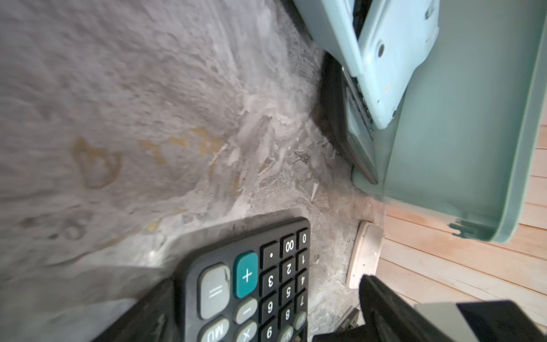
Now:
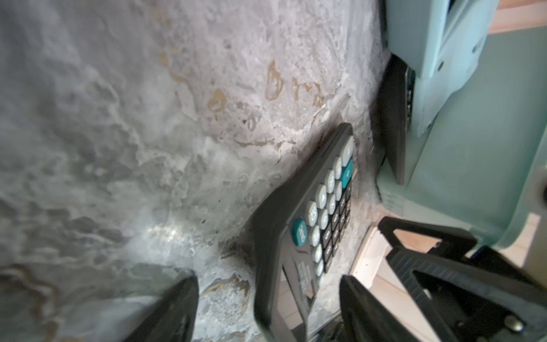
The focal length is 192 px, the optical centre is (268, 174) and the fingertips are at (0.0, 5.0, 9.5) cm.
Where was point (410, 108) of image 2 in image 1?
[364, 102]
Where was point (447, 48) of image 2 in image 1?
[384, 28]
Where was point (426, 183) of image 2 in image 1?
[403, 176]
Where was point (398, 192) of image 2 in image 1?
[376, 190]
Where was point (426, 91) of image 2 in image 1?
[373, 82]
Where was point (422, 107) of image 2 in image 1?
[376, 98]
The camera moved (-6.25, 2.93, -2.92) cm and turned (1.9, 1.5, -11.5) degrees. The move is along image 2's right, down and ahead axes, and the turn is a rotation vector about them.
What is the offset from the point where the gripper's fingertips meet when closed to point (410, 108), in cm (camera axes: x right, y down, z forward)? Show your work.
In image 1: (364, 102)
Lens distortion: small
Without the rotation = (364, 102) rotated by (-1.9, -1.5, 11.5) degrees = (368, 130)
Disparity in x = 368 - 410 = -42 px
Pixels from centre = 368 - 268 = 100 px
Depth = (focal length * move right - pixels from centre * move ahead) / disparity = (192 * (-6.25) - 100 * (-2.92)) / (-42) = (-1200 - (-292)) / (-42) = -908 / (-42) = 21.6 cm
Right of the camera: about 16.1 cm
Down from the camera: about -7.0 cm
From the fingertips = (right, down, depth) - fingertips = (16.1, -7.0, 21.6) - (0.0, 5.0, 9.5) = (16.1, -12.0, 12.1) cm
Between the fingers? no
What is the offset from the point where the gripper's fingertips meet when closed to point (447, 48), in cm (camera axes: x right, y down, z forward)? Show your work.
In image 1: (384, 28)
Lens distortion: small
Without the rotation = (384, 28) rotated by (-1.9, -1.5, 11.5) degrees = (400, 64)
Disparity in x = 400 - 447 = -47 px
Pixels from centre = 400 - 268 = 132 px
Depth = (focal length * move right - pixels from centre * move ahead) / disparity = (192 * (-6.25) - 132 * (-2.92)) / (-47) = (-1200 - (-385.44)) / (-47) = -814.56 / (-47) = 17.3 cm
Right of the camera: about 16.2 cm
Down from the camera: about -10.7 cm
From the fingertips = (right, down, depth) - fingertips = (16.2, -10.7, 17.3) - (0.0, 5.0, 9.5) = (16.2, -15.7, 7.8) cm
Between the fingers? no
